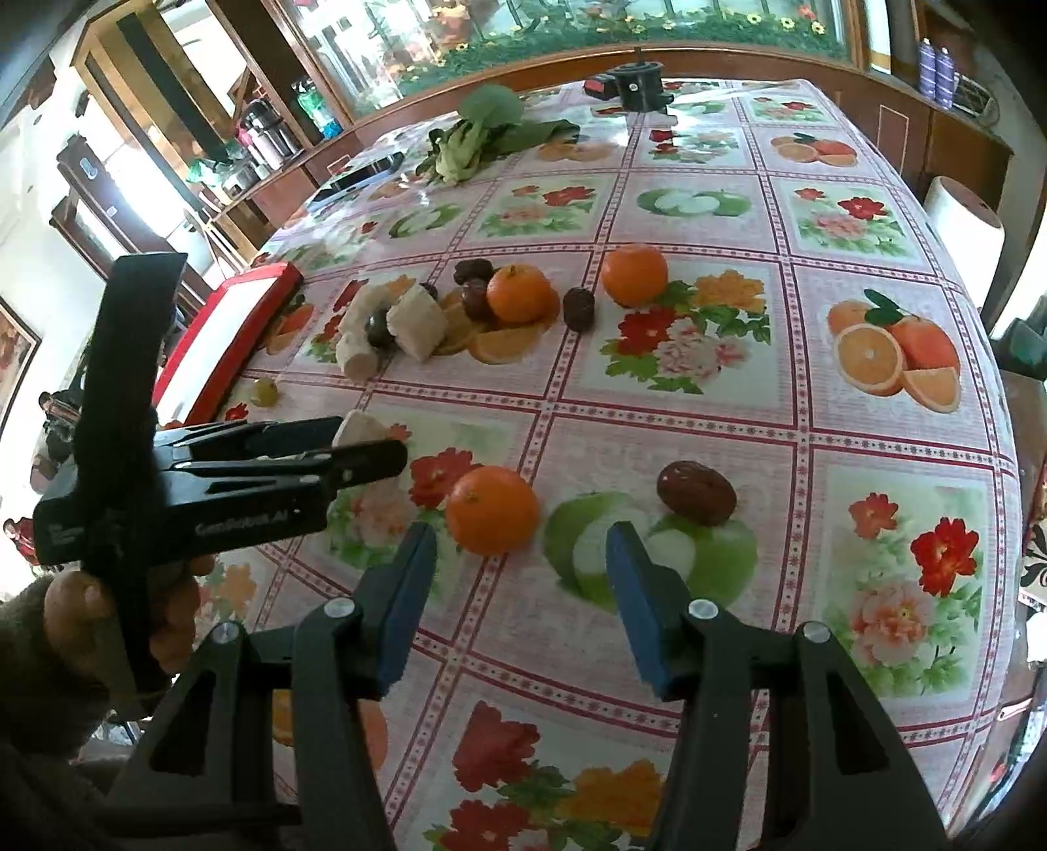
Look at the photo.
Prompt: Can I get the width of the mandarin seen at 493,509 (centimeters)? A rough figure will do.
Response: 4

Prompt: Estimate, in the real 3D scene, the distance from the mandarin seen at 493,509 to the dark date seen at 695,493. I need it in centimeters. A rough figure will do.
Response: 7

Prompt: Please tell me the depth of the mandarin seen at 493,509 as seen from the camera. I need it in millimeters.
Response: 146

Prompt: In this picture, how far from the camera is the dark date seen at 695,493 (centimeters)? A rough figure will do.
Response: 13

